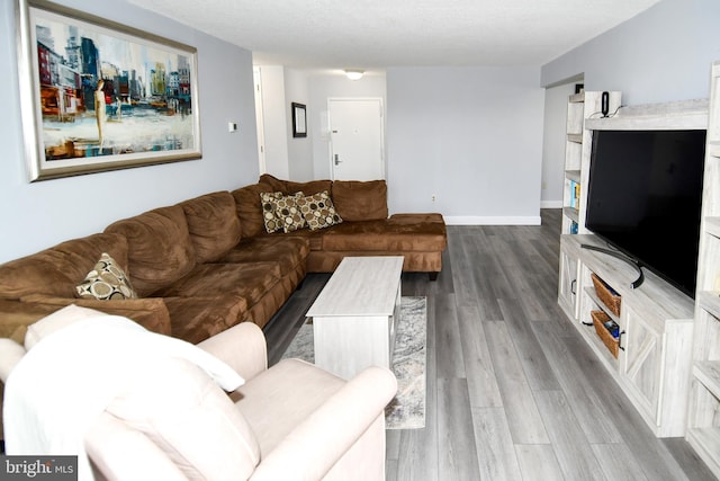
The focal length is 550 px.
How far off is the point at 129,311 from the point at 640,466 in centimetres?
220

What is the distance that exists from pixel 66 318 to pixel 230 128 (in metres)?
3.93

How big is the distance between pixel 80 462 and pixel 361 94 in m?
8.65

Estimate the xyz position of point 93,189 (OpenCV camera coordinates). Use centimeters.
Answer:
(-156, -30, 323)

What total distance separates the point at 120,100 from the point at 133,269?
41.7 inches

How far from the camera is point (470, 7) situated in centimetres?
365

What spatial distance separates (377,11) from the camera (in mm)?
3779

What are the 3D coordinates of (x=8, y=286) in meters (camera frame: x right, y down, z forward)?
(-1.47, 0.19, 2.30)

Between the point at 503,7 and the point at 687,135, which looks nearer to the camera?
the point at 687,135

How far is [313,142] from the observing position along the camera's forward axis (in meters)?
9.37

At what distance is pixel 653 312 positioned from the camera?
2.57 meters

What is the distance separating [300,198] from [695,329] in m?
3.78

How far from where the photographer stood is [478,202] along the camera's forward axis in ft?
25.8

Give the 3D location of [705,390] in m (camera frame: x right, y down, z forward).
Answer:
(1.49, 0.64, 2.38)

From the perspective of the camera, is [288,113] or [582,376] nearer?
[582,376]

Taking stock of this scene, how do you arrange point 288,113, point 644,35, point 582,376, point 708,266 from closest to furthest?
1. point 708,266
2. point 582,376
3. point 644,35
4. point 288,113

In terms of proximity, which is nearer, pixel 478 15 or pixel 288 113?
pixel 478 15

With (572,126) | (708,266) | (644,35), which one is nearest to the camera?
(708,266)

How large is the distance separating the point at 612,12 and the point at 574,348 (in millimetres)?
2324

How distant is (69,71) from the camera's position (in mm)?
2945

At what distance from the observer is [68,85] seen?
2934 millimetres

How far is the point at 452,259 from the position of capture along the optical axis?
591cm

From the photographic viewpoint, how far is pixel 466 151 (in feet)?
25.3
